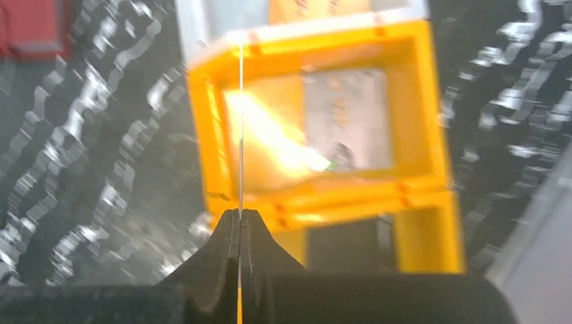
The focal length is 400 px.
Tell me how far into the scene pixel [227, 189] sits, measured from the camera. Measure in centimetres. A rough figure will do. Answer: 31 centimetres
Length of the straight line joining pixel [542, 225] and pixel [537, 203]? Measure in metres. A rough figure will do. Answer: 0.02 metres
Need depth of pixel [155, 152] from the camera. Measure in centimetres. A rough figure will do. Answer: 35 centimetres
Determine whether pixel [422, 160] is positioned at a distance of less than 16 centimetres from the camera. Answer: no
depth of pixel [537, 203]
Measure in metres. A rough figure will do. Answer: 0.39 metres
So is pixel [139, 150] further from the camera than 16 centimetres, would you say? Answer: yes
